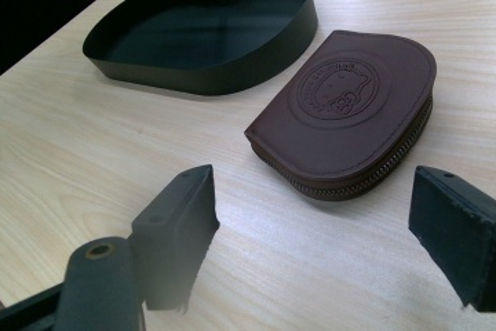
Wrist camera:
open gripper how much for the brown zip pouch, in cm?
10.9 centimetres

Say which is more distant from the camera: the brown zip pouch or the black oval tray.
the black oval tray

